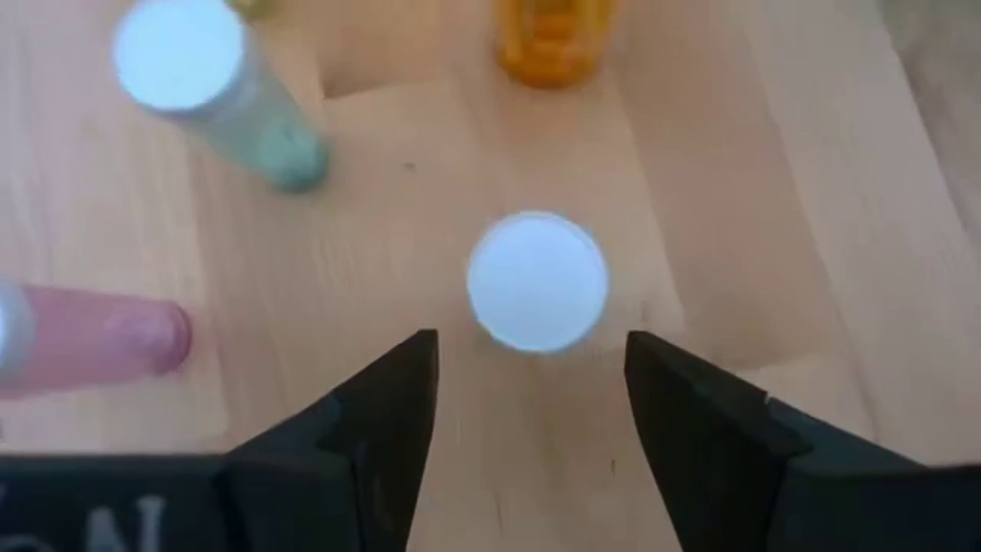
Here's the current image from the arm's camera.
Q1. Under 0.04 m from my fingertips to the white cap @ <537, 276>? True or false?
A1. True

